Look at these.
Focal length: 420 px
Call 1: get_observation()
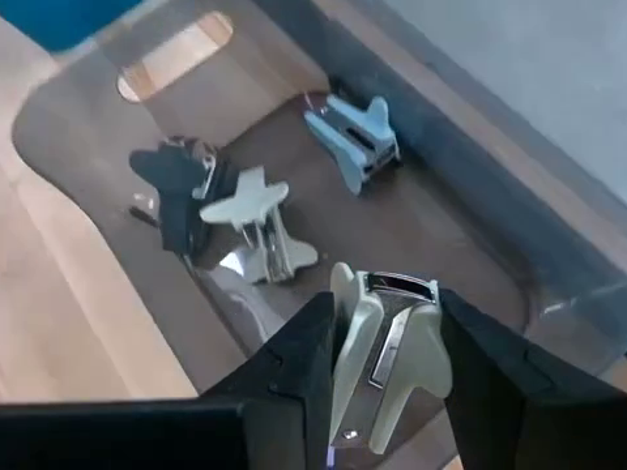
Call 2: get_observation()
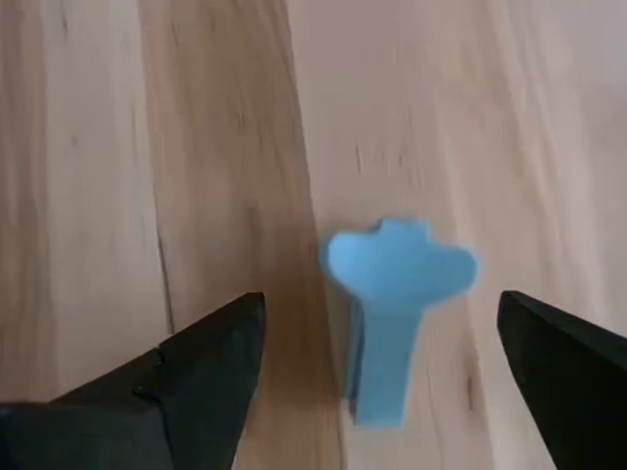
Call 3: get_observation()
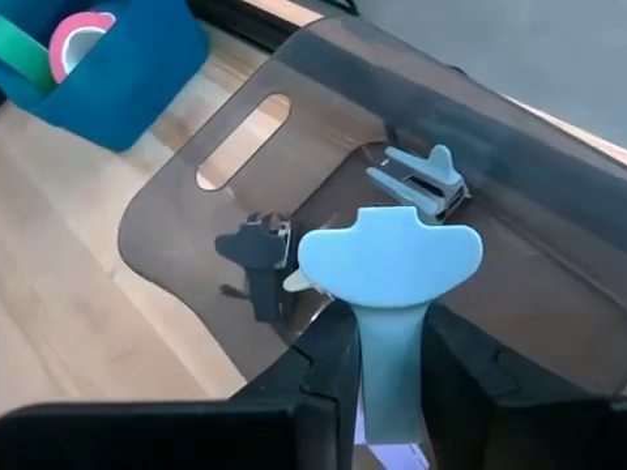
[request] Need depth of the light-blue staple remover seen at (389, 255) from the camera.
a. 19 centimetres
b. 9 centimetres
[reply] b. 9 centimetres
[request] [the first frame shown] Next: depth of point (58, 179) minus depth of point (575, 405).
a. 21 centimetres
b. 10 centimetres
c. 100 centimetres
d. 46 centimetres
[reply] a. 21 centimetres
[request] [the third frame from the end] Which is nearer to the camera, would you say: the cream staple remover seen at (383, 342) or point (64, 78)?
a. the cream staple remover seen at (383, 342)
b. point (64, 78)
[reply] a. the cream staple remover seen at (383, 342)
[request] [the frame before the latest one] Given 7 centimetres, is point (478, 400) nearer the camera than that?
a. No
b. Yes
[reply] a. No
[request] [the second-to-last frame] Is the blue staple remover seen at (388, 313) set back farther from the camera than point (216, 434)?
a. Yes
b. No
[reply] a. Yes
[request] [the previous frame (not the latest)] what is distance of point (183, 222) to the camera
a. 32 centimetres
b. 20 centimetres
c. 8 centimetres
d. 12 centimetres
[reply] d. 12 centimetres
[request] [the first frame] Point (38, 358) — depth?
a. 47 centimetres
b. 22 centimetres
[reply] b. 22 centimetres
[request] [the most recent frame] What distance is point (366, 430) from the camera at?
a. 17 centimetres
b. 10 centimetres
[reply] b. 10 centimetres
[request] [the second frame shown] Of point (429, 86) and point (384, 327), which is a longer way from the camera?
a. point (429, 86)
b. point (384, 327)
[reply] a. point (429, 86)
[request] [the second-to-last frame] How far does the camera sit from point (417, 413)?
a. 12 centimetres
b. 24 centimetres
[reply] a. 12 centimetres
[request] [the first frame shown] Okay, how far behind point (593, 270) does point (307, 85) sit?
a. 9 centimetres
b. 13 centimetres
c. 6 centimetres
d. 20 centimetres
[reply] a. 9 centimetres
